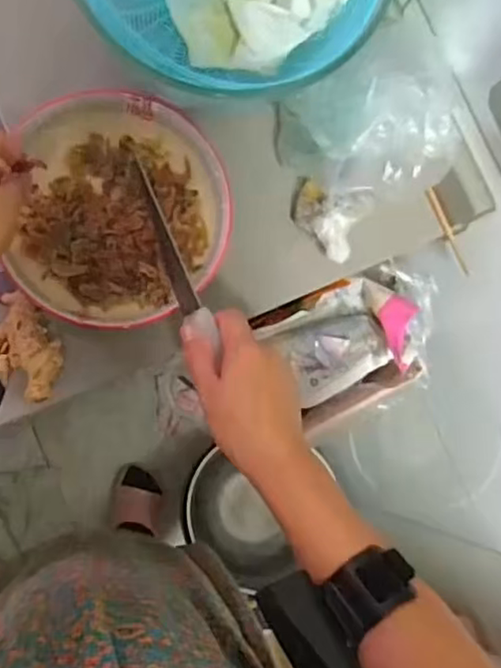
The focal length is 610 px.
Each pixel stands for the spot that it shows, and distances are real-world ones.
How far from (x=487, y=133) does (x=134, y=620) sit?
49.4 centimetres

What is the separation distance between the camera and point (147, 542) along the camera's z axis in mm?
797

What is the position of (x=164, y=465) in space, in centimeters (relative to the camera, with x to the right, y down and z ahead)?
(-18.8, 28.1, 127.0)

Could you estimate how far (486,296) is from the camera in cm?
69.3

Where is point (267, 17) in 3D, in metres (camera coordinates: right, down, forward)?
(0.010, -0.272, 0.548)

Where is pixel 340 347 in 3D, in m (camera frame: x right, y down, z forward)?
(0.092, 0.017, 0.680)

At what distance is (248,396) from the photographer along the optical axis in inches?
16.89

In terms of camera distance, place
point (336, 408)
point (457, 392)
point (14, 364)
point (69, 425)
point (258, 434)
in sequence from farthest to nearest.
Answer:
point (69, 425)
point (457, 392)
point (336, 408)
point (14, 364)
point (258, 434)

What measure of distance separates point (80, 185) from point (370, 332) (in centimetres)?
35.0

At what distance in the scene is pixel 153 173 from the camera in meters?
0.547

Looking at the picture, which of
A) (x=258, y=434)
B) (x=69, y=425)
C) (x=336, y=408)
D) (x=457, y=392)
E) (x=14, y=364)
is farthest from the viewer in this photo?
(x=69, y=425)

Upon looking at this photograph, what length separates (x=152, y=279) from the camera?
0.525 metres

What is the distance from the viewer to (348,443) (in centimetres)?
126.4

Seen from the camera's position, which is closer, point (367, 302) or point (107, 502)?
point (367, 302)

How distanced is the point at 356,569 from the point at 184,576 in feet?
1.142

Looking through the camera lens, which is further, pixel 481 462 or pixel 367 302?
pixel 481 462

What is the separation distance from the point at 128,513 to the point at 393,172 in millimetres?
968

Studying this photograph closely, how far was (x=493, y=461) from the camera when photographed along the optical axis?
0.792 meters

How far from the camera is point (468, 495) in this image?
86.5 cm

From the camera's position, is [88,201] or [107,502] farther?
[107,502]

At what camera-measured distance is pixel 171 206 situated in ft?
1.782

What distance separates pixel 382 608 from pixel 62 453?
0.991 metres

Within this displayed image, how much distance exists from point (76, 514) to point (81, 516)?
12mm
